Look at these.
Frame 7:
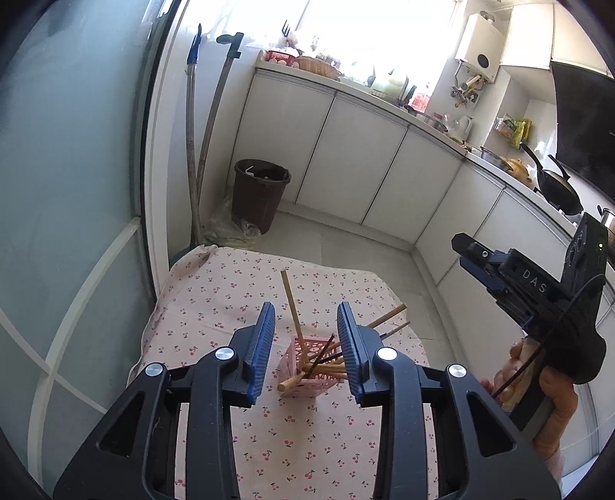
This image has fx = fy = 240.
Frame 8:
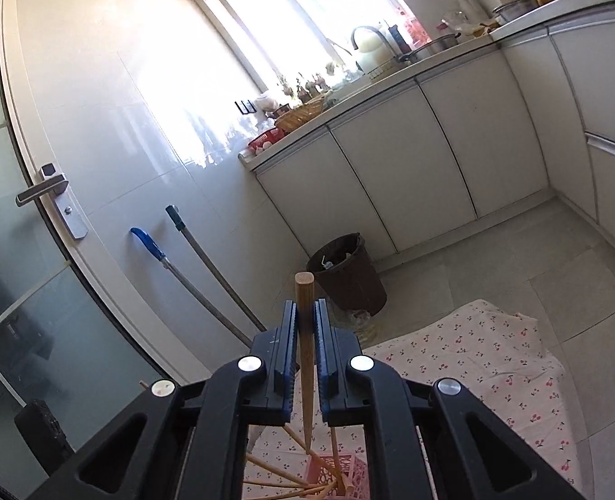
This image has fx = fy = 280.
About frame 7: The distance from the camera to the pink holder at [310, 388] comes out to 32cm.
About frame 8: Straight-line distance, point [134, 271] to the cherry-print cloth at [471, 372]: 77cm.
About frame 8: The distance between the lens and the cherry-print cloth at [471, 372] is 40cm.
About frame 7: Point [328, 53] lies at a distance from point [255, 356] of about 184cm.
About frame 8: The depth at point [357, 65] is 133cm.
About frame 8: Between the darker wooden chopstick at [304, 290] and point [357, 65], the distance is 163cm.
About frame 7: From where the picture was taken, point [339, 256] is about 122cm away.
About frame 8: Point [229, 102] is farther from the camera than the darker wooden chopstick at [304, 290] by 118cm.
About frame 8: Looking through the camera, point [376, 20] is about 117cm away.
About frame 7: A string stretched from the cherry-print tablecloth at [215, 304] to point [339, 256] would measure 84cm.
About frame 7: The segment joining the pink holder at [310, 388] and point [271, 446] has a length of 12cm.
